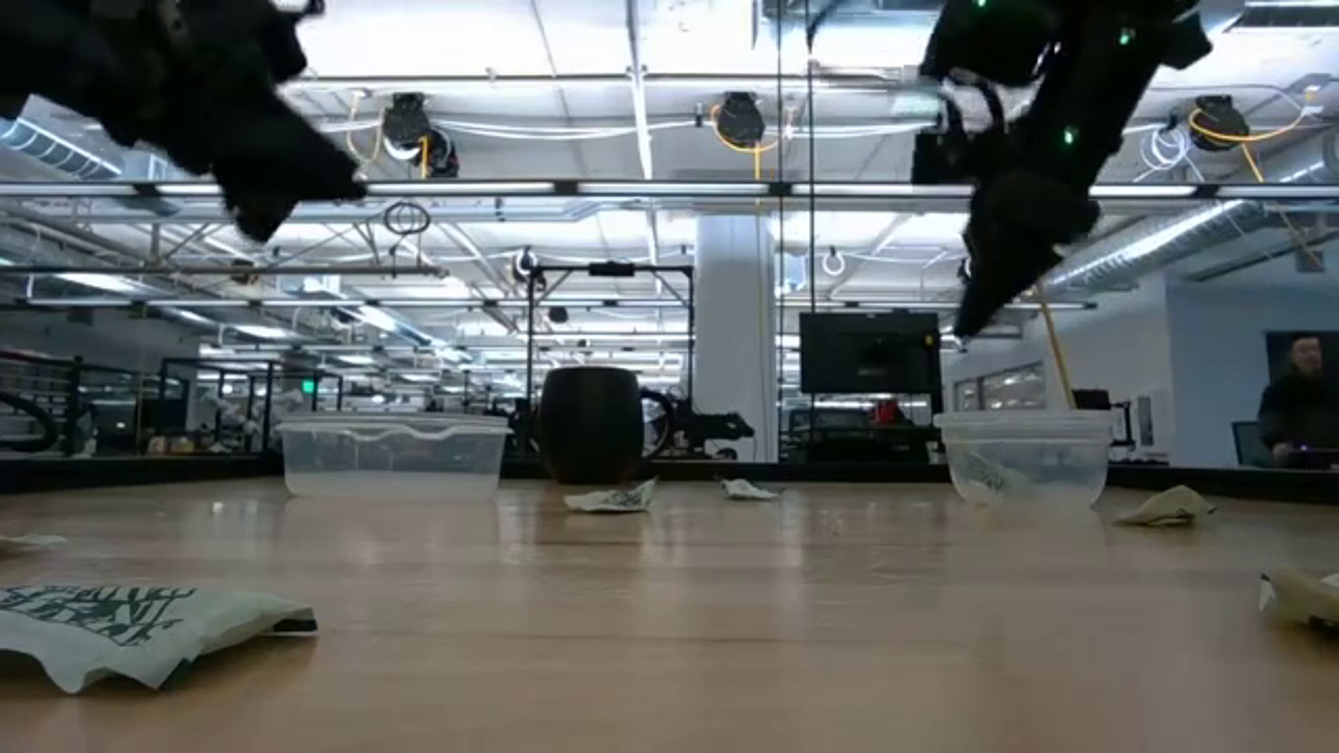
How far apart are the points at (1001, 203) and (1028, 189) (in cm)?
1.4
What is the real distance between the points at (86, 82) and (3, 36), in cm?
5.3
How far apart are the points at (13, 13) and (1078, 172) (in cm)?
60.0
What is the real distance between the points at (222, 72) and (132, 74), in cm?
4.1
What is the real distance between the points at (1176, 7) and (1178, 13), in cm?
2.0
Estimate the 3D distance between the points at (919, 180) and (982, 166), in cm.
5.2
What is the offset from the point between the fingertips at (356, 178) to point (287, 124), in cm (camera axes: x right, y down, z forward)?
-2.7, -2.3, -2.3
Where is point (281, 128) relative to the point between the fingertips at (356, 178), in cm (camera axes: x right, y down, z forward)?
-2.9, -2.0, -2.4
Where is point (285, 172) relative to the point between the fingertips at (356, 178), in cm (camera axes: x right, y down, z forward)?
-4.7, -0.7, 1.0
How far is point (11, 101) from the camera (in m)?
0.393
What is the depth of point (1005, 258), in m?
0.433
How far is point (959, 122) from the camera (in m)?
0.416
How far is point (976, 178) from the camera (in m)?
0.452
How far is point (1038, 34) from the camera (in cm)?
40.5
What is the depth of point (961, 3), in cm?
41.6
